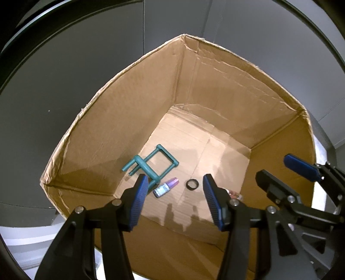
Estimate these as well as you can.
- I wonder if the small purple-capped bottle at 165,188 is further away from the camera than pixel 143,107. Write 1 for yes and 0 for no.
- 1
- Judging from the image, how far is pixel 213,154 from the small purple-capped bottle at 165,188? Answer in a sentence.
- The 3D distance between pixel 213,154 and the small purple-capped bottle at 165,188 comes to 0.15m.
- If I'm looking through this camera, how far away is pixel 213,154? Tell me briefly.
- The camera is separated from pixel 213,154 by 0.32m.
- Please tell me the depth of pixel 191,222 as seen from the camera. Tell me briefly.
- Judging by eye, pixel 191,222 is 0.25m from the camera.
